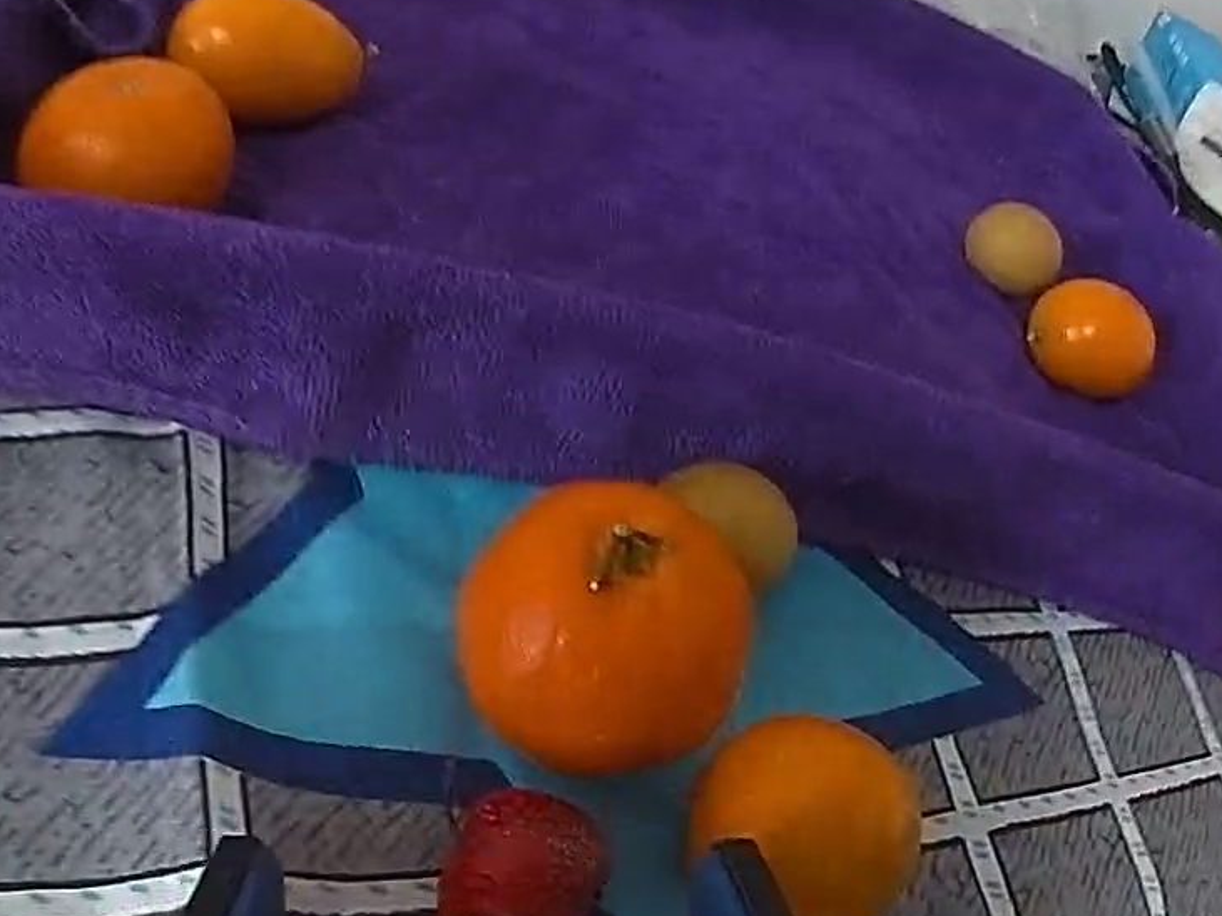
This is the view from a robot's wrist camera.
How wide is the oval orange fruit at column 600, row 612 where the fingers would close on it, in centimeters?
4.0 centimeters

depth from camera for the purple fuzzy towel at column 647, row 191
Use centimeters.
22.3 centimeters

Which is closer: the oval orange fruit at column 600, row 612, the small orange fruit at column 136, row 131?
The oval orange fruit

